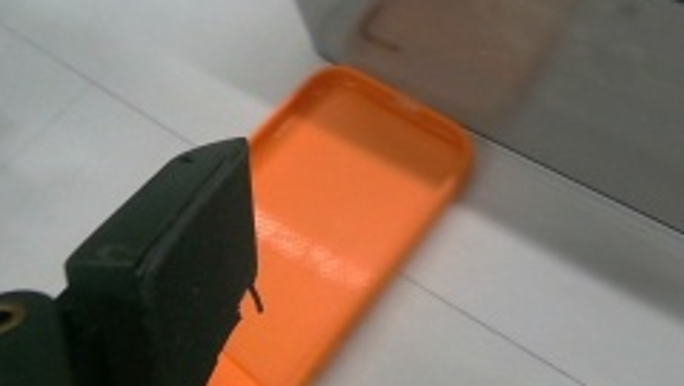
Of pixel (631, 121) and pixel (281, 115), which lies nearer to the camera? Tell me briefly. That's pixel (631, 121).
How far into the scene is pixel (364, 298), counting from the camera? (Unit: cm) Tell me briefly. Somewhere near 20.4 centimetres.
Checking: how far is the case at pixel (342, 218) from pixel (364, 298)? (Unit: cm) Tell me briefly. That's roughly 3.3 centimetres.
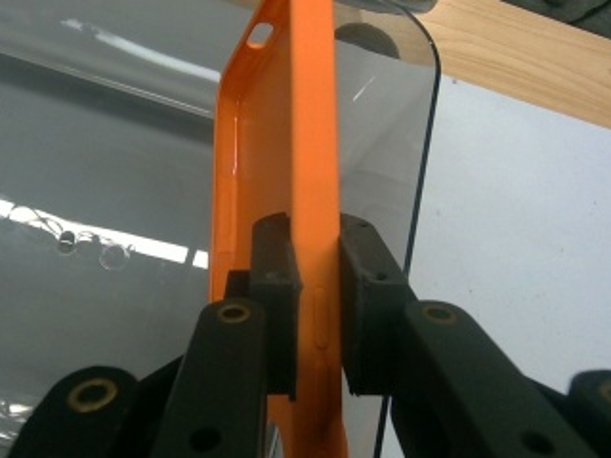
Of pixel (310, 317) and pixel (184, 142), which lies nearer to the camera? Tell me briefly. That's pixel (310, 317).
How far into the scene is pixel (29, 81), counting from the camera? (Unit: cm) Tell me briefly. Somewhere near 19.4 centimetres.
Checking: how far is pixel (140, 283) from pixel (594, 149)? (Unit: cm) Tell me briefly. That's roughly 27.4 centimetres.
